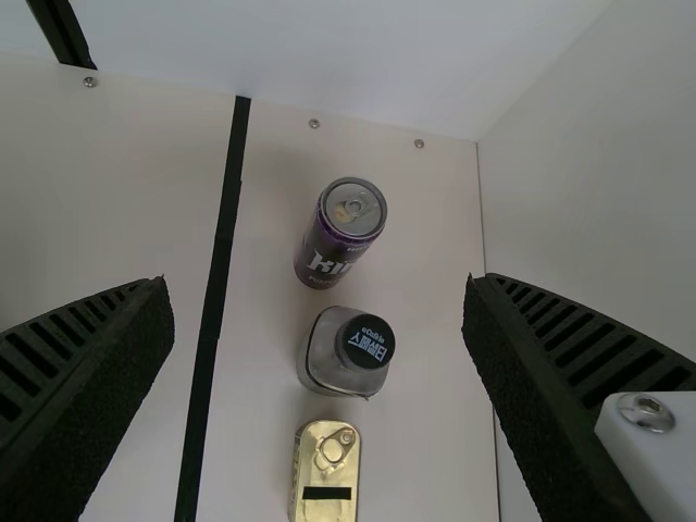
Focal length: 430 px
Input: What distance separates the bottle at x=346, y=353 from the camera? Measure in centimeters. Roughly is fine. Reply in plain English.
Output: The camera sees the bottle at x=346, y=353 at a depth of 29 cm.
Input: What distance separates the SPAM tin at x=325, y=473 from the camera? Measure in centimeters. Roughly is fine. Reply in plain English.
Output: The camera sees the SPAM tin at x=325, y=473 at a depth of 37 cm.
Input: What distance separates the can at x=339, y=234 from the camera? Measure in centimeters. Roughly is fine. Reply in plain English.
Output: The camera sees the can at x=339, y=234 at a depth of 33 cm.
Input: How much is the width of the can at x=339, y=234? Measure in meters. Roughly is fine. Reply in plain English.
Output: In reality, the can at x=339, y=234 is 0.05 m wide.
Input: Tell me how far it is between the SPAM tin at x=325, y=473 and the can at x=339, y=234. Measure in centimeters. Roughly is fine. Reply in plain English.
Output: Taking depth into account, the SPAM tin at x=325, y=473 and the can at x=339, y=234 are 21 cm apart.
